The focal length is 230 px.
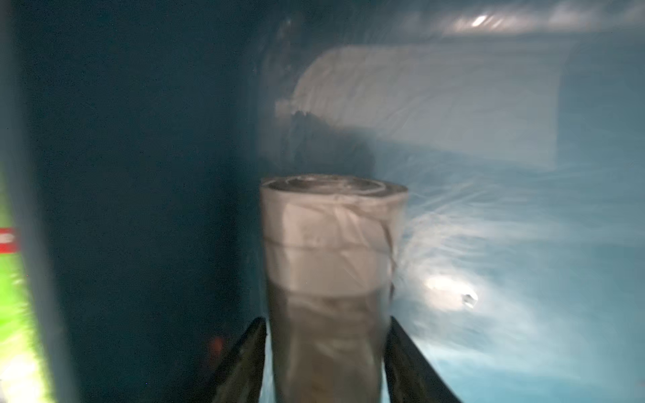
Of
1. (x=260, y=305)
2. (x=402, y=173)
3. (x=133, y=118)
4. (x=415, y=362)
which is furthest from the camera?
(x=260, y=305)

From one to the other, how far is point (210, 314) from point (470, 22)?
0.430ft

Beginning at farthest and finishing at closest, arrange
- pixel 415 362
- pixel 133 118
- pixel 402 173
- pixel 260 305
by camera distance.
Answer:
pixel 260 305, pixel 402 173, pixel 415 362, pixel 133 118

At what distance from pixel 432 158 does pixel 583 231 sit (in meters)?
0.064

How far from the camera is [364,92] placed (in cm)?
8.7

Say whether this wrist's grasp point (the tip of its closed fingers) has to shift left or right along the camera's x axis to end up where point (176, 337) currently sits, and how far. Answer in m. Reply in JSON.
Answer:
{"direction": "left", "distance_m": 0.042}

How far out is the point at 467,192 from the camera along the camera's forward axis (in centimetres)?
8.8

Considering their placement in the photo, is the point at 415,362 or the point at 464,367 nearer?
the point at 415,362

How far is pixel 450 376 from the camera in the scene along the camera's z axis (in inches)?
4.16

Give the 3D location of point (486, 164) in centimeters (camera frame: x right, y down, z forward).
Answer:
(6.2, -1.3, 8.5)

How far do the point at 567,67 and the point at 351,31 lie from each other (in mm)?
75

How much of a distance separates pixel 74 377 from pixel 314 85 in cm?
9.7

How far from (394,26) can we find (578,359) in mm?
151

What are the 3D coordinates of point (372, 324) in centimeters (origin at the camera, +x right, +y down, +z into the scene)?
(1.6, 3.6, 7.0)

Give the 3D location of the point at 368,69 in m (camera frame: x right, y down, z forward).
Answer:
(0.018, -0.046, 0.085)

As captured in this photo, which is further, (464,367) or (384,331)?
(464,367)

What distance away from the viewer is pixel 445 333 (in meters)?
0.101

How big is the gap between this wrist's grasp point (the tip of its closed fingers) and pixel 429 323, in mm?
48

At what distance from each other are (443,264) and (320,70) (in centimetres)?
8.9

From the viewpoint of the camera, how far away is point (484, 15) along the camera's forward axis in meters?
0.077

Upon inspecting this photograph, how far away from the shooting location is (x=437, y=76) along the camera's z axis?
0.083m

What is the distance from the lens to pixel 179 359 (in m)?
0.067

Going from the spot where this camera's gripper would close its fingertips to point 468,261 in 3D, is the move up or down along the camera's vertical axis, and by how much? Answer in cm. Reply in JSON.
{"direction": "up", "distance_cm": 2.7}

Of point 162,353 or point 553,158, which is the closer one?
point 162,353

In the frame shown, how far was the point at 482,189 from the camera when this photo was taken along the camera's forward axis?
0.285 ft

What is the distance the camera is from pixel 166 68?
0.177 feet

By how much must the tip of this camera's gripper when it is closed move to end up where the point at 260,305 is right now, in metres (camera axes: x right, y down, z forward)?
(-0.030, -0.003, 0.014)
